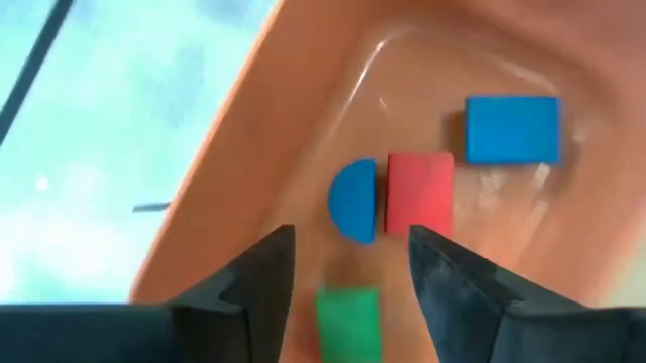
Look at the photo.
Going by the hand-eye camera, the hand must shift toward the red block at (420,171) up.
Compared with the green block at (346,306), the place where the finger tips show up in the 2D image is higher.
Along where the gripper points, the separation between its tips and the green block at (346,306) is 1.3 cm.
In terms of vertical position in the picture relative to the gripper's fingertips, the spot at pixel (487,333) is further down.
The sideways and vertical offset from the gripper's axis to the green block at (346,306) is 0.1 cm to the left and 3.8 cm down.
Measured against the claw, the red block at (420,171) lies right.
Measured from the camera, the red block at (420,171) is 13.3 cm away.
